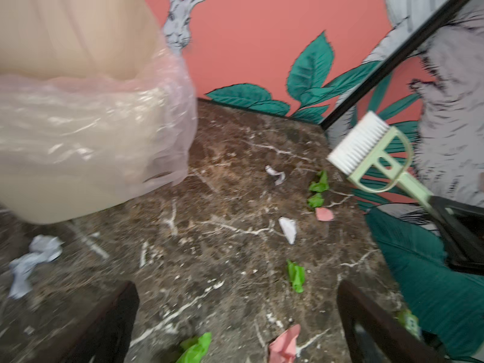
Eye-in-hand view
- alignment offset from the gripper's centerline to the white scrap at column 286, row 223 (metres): right by 0.135 / down by 0.247
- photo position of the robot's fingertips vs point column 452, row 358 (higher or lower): higher
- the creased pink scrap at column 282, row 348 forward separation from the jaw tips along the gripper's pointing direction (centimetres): 14.3
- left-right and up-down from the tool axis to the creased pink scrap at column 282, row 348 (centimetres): right by 9.1 / down by 35.4
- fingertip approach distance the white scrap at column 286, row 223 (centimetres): 34.9
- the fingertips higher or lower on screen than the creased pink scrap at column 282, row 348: higher
